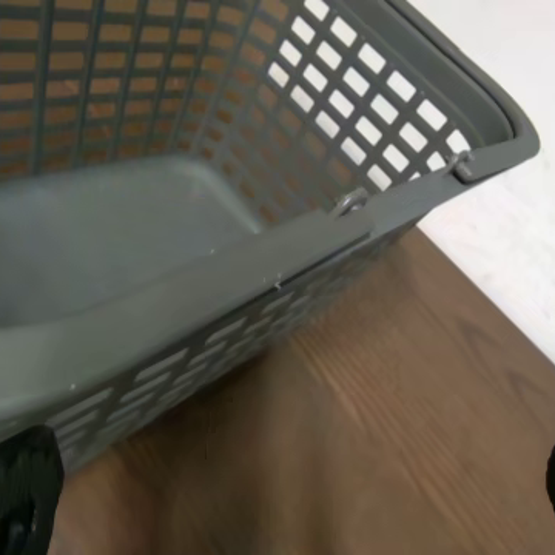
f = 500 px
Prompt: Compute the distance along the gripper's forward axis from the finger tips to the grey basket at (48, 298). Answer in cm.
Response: 25.6

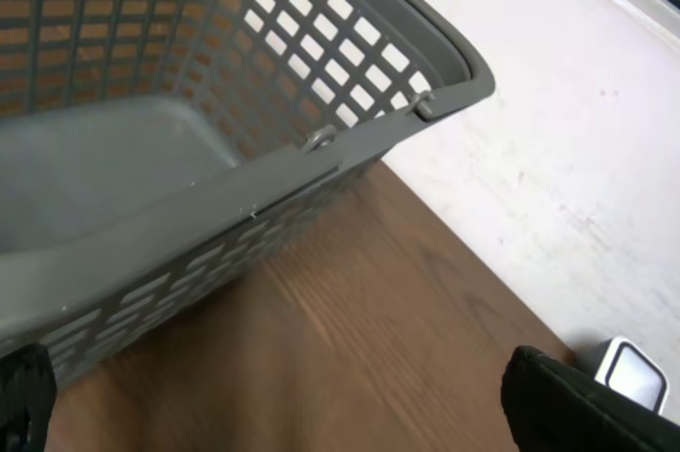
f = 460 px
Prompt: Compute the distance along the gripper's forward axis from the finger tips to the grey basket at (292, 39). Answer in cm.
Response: 39.1

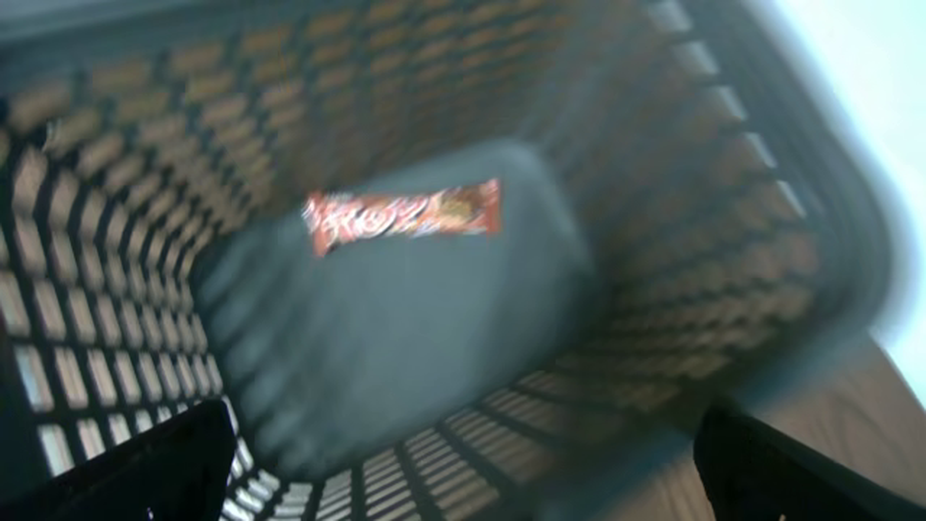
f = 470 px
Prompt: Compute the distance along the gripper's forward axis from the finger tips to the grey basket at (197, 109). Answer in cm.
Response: 20.2

